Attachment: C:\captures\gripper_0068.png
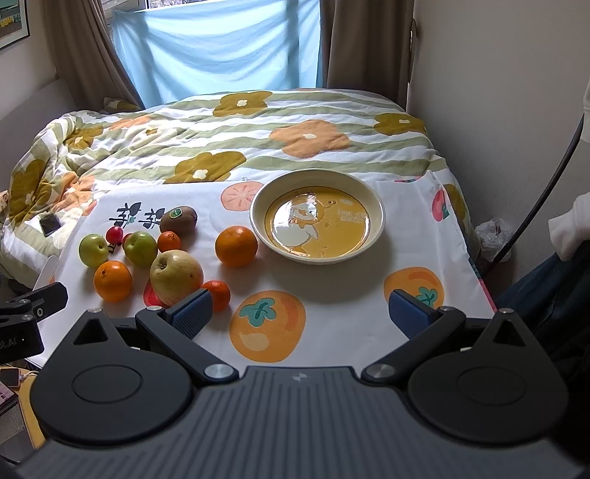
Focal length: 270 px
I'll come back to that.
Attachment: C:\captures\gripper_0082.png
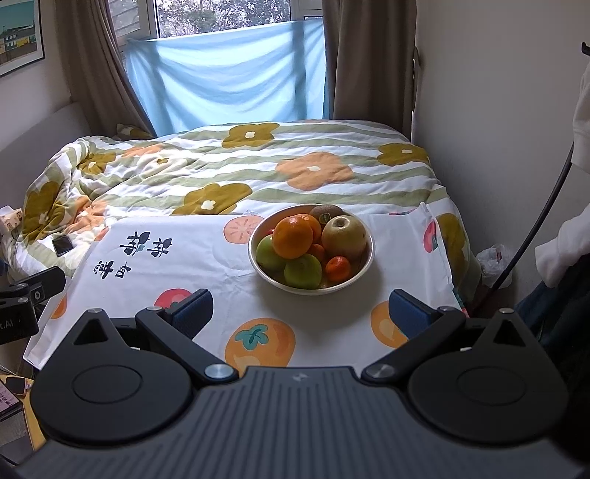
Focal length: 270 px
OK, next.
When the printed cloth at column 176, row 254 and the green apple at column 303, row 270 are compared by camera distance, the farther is the printed cloth.
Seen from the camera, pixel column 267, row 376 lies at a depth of 56 millimeters.
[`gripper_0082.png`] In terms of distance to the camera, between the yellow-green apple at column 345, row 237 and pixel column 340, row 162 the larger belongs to pixel column 340, row 162.
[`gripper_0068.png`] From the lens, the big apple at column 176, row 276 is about 298 millimeters away.
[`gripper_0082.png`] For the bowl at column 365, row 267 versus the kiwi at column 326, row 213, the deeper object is the kiwi.
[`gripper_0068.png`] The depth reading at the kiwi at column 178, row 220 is 392 millimeters.
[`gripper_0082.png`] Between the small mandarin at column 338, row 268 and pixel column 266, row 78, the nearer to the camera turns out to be the small mandarin at column 338, row 268.
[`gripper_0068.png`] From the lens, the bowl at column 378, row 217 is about 394 millimeters away.
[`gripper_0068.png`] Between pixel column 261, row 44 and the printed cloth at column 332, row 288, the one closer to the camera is the printed cloth at column 332, row 288.
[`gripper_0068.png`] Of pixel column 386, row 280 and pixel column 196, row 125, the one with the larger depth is pixel column 196, row 125.
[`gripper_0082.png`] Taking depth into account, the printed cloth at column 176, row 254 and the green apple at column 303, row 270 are 250 millimeters apart.
